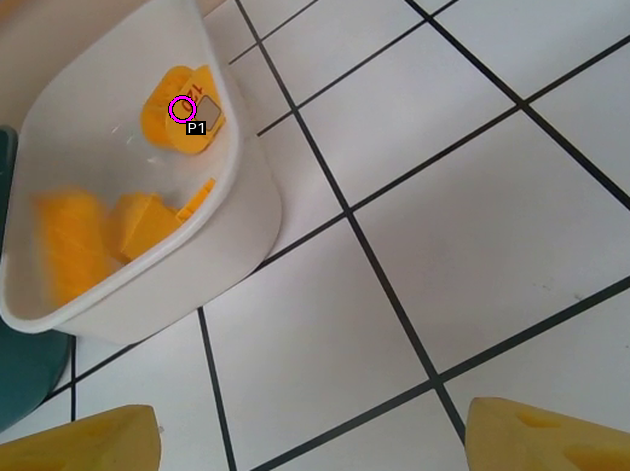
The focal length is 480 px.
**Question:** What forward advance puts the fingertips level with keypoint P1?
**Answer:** 0.249 m

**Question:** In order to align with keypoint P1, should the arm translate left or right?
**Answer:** left

